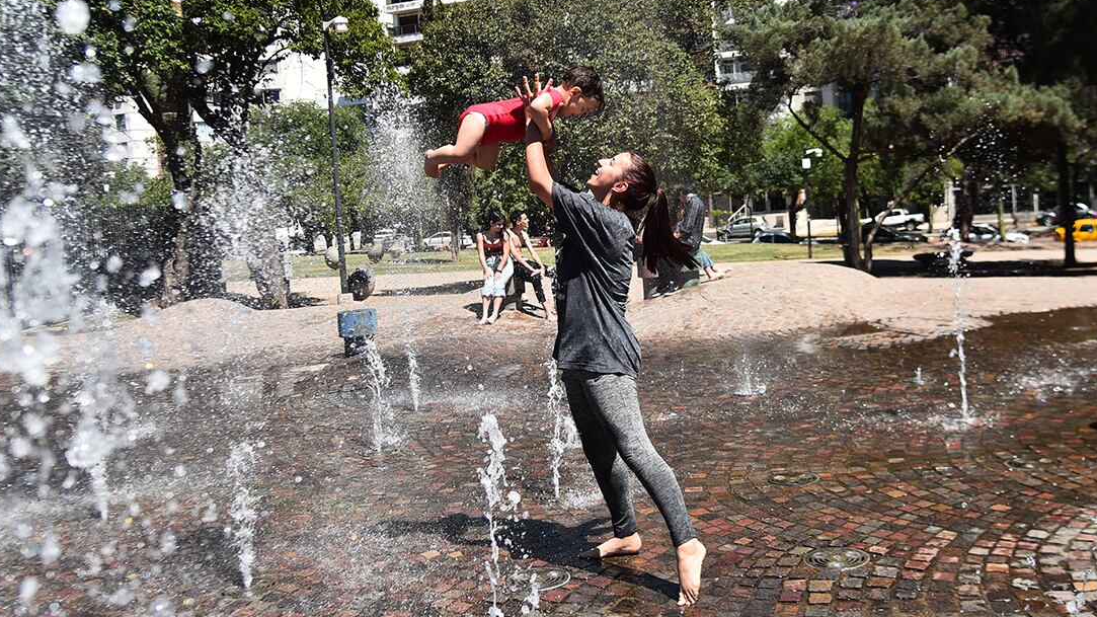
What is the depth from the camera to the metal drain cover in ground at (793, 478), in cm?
533.2
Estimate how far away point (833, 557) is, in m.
4.062
